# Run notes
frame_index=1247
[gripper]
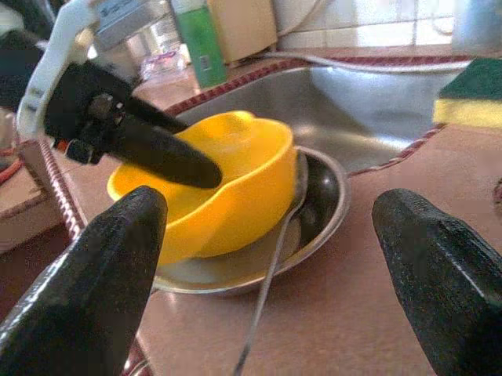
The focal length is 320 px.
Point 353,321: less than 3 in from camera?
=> Nope
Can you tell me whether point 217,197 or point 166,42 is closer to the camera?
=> Point 217,197
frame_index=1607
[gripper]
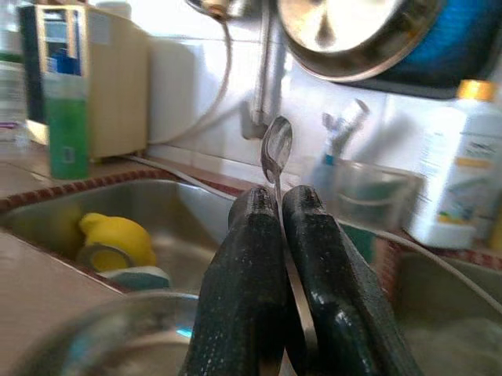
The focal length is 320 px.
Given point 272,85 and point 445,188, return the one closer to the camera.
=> Point 445,188
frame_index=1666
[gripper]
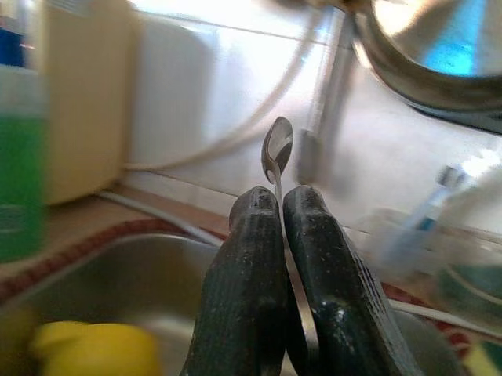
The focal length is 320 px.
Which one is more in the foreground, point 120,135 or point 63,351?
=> Point 63,351
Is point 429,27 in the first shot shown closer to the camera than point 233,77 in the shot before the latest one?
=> Yep
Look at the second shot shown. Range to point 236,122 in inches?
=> Approximately 25.2 in
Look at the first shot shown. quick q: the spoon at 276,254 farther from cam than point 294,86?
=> Nope
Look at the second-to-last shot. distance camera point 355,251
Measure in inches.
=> Approximately 2.7 in
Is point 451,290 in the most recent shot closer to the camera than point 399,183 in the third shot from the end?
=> Nope
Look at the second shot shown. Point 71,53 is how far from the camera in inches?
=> Approximately 22.1 in
